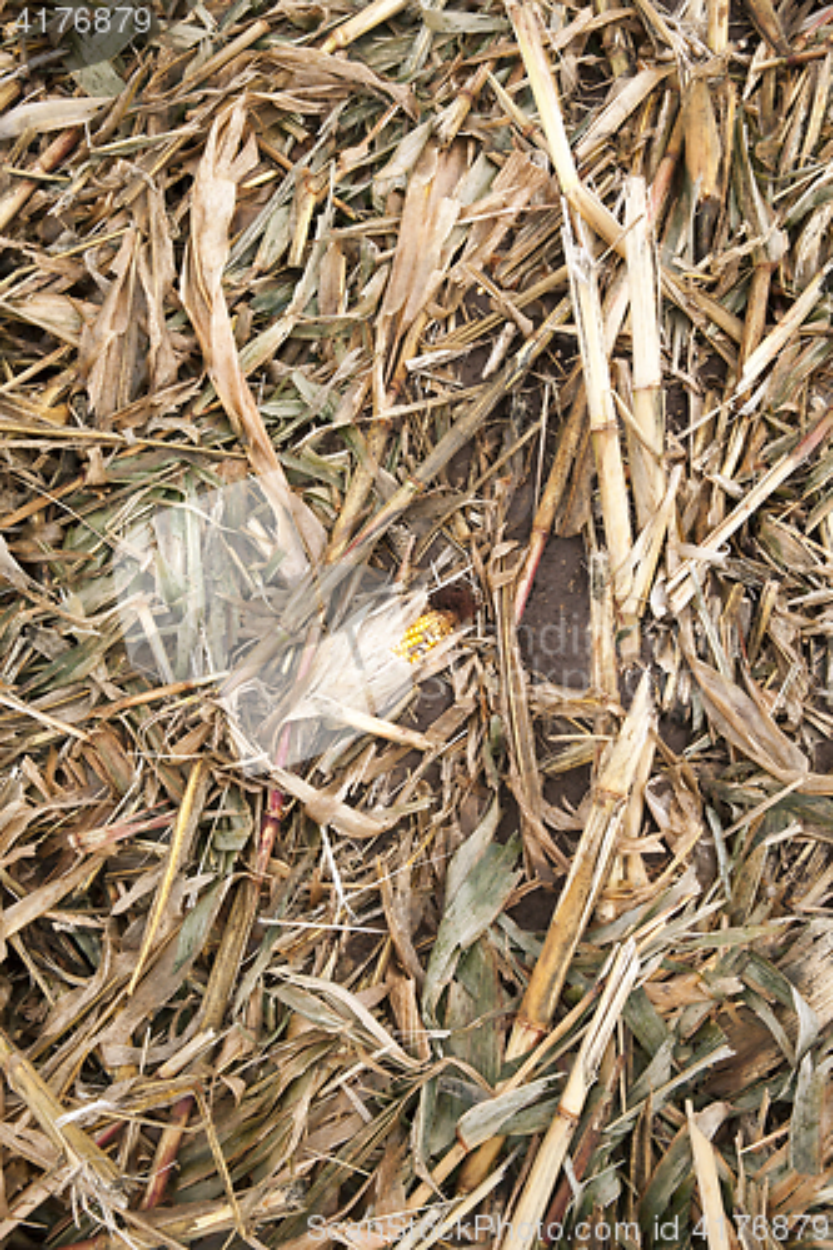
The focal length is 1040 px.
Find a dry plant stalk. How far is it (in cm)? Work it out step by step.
Location: (576, 901)
Endpoints: (471, 1186), (646, 676)
Size in the image = √((646 - 471)² + (1186 - 676)²) = 539 px
Actual size ≈ 39.8 cm
Depth = focal length · actual size / size in the image = 1040 · 39.8 / 539 = 76.8 cm
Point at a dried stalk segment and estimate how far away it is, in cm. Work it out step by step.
Location: (644, 358)
Endpoints: (639, 178), (649, 521)
Size in the image = √((649 - 639)² + (521 - 178)²) = 343 px
Actual size ≈ 26.8 cm
Depth = focal length · actual size / size in the image = 1040 · 26.8 / 343 = 81.3 cm
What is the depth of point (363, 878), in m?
0.79
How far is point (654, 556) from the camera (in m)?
0.81
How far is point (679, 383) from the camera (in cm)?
84.9
